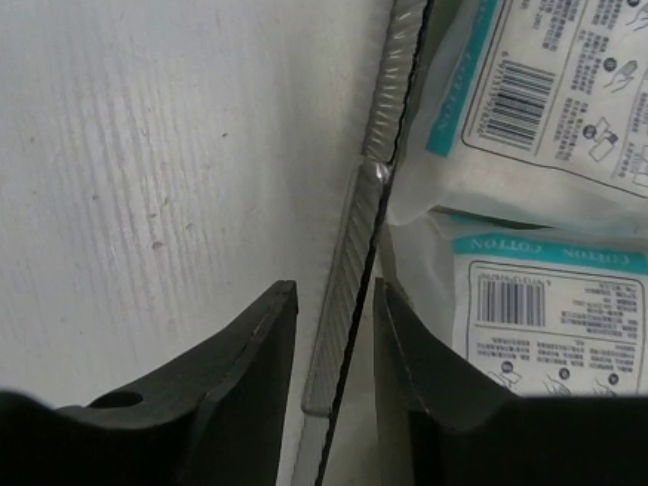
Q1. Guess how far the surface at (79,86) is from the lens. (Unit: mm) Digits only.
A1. 174

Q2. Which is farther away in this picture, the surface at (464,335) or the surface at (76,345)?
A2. surface at (76,345)

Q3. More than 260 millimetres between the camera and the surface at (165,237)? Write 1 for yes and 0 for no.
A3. 0

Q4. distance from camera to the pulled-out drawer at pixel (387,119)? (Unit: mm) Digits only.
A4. 176

